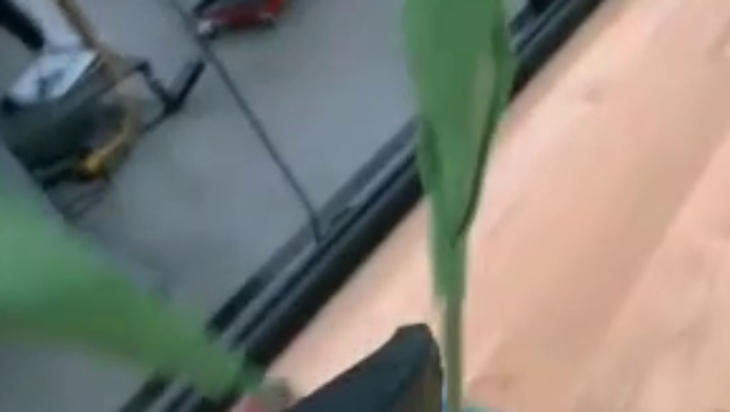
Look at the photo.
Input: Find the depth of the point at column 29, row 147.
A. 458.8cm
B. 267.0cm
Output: B
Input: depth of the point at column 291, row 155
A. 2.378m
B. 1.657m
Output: A
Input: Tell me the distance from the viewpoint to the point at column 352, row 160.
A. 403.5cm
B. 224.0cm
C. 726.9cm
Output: B
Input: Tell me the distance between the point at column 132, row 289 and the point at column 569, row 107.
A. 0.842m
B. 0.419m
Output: B
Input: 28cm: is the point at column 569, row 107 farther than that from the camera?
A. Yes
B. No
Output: A
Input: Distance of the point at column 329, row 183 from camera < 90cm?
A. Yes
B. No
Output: B
